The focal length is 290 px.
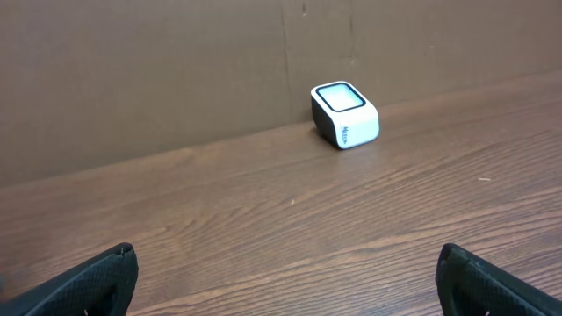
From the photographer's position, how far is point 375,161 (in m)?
0.468

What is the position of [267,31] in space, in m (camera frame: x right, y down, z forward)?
(-0.029, -0.252, 0.560)

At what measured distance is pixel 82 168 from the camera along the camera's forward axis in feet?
2.001

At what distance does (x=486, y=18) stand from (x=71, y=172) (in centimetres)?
97.8

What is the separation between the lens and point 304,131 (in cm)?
61.2

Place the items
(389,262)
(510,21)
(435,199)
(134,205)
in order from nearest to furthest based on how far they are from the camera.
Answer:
(389,262) < (435,199) < (134,205) < (510,21)

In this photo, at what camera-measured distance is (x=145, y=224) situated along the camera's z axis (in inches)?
15.85

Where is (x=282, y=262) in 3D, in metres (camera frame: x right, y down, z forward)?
(0.000, 0.114, 0.311)

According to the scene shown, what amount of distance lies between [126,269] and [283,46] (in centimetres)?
55.8

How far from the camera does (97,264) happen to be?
3.10 inches

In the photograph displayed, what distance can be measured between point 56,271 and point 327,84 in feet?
1.675

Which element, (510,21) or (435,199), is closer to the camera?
(435,199)

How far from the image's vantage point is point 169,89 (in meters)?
0.573

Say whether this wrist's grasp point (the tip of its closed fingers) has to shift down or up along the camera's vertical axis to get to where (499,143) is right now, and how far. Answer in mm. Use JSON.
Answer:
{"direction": "up", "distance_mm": 59}

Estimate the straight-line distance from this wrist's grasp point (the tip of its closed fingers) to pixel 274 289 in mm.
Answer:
212

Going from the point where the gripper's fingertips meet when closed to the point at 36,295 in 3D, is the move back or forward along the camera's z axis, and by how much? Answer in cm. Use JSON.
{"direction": "back", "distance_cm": 3.1}

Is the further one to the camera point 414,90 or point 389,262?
point 414,90

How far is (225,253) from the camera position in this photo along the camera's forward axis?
0.335m

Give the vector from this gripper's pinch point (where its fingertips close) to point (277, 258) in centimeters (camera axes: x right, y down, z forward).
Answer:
(-0.4, 7.8, 22.3)

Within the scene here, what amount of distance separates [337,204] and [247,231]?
125 millimetres

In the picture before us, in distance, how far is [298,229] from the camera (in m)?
0.354

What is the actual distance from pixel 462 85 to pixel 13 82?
37.78 inches

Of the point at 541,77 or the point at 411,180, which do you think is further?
the point at 541,77

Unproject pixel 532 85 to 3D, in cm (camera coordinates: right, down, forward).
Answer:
(58.9, -17.3, 66.3)

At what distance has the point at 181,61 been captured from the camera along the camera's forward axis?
555mm

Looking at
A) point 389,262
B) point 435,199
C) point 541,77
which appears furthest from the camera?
point 541,77

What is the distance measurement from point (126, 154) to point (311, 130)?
40.2 centimetres
